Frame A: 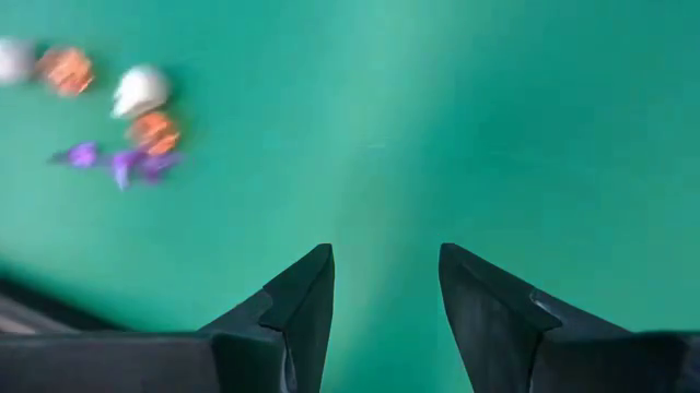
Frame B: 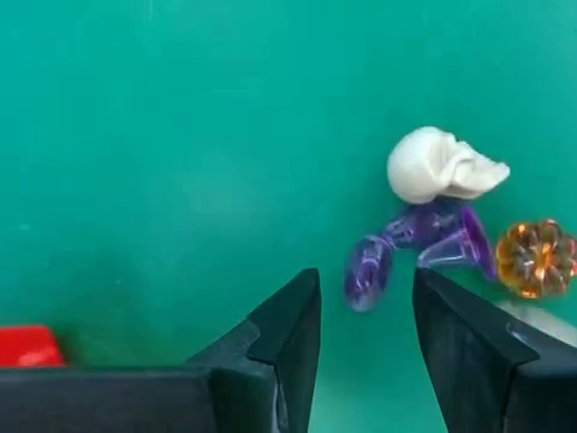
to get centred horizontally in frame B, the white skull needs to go left.
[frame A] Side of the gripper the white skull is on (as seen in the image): left
